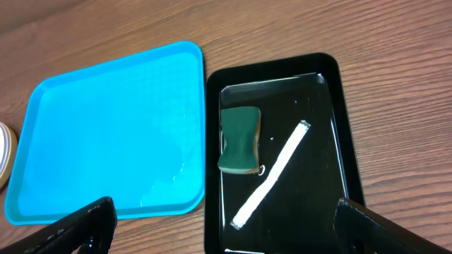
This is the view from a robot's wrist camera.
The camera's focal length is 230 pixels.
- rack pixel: Not in the image.
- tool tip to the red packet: Not in the image.
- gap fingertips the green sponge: 9 inches.
